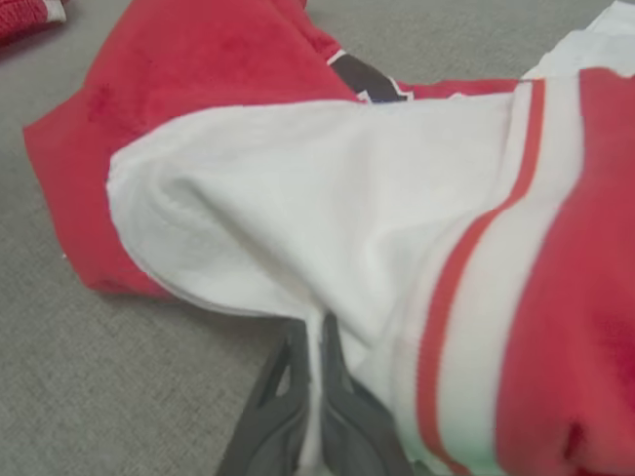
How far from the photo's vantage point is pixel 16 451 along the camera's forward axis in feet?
0.42

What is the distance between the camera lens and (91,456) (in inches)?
4.82

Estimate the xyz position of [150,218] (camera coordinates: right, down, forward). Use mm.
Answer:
(-41, -5, 117)

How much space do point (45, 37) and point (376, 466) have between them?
0.37 metres

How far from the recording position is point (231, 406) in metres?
0.12

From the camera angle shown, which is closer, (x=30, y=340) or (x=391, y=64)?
(x=30, y=340)

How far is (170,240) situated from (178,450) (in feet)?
0.18

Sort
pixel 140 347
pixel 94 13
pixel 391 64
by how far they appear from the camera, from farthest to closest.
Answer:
1. pixel 94 13
2. pixel 391 64
3. pixel 140 347

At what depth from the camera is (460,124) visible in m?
0.13

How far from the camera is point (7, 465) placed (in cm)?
12.5

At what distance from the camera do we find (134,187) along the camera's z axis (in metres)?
0.12

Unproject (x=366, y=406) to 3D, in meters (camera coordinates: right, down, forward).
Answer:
(0.008, 0.028, 0.078)

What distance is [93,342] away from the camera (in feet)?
0.48

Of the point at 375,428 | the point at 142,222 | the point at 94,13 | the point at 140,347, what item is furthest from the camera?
the point at 94,13

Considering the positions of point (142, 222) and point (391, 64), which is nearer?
point (142, 222)

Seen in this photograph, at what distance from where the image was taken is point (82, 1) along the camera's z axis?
37.3 centimetres

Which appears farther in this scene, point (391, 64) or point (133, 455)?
point (391, 64)

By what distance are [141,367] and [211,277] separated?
4.6 cm

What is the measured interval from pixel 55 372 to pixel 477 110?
0.14 meters

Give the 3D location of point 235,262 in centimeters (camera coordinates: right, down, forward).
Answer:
(-1.9, 0.6, 11.1)

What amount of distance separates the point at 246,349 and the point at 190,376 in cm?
1.7

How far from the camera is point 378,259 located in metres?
0.10
